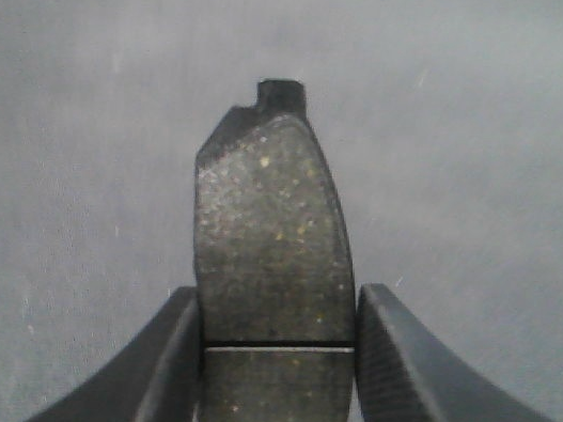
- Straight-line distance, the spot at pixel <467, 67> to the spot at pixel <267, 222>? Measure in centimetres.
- 46.8cm
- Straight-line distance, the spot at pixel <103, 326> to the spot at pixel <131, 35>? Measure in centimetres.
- 27.5cm
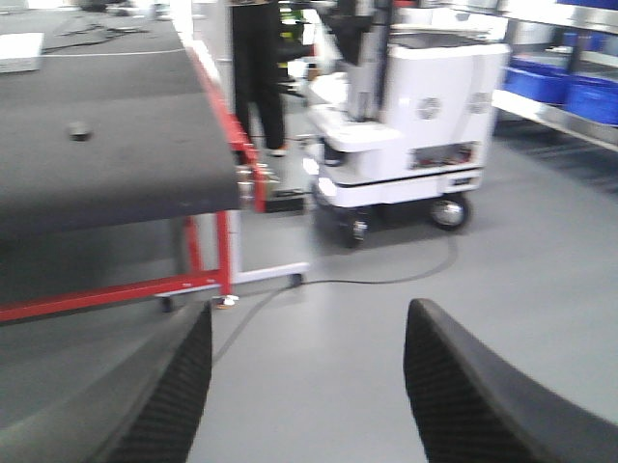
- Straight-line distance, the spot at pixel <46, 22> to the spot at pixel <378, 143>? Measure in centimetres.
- 171.6cm
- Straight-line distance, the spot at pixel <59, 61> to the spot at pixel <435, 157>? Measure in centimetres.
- 148.2cm
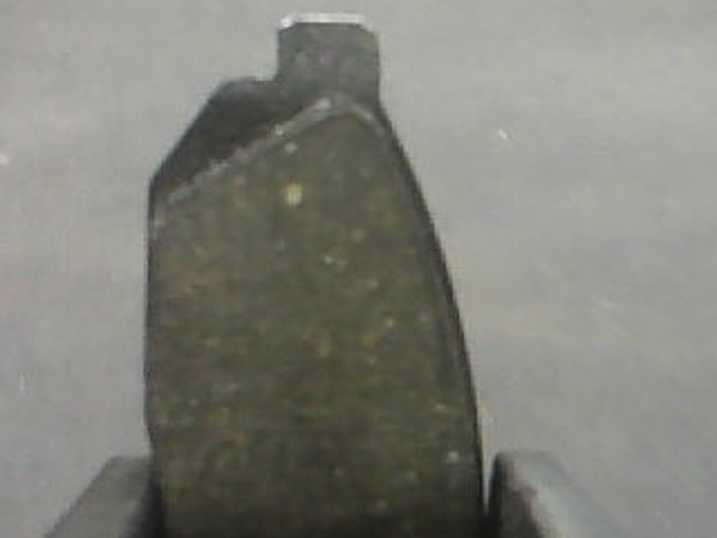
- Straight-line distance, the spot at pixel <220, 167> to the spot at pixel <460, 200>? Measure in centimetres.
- 46.9cm
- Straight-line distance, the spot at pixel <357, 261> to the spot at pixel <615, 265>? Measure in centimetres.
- 44.8cm
